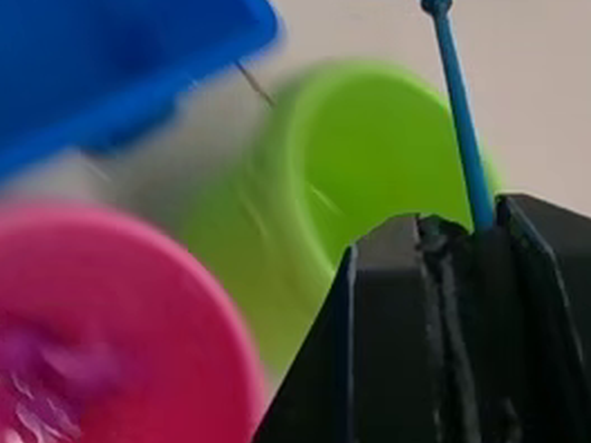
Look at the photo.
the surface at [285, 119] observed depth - 12 in
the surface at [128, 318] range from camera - 11 in
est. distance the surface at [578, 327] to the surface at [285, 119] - 9 in
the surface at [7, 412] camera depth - 11 in
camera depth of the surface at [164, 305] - 11 in
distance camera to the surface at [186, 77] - 12 in
